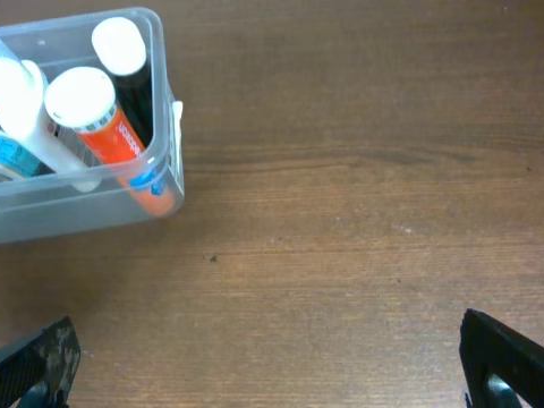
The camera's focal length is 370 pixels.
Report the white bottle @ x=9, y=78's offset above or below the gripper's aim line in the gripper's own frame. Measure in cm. up 4.8
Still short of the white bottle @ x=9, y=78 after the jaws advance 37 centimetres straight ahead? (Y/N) N.
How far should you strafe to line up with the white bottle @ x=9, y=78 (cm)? left 14.7
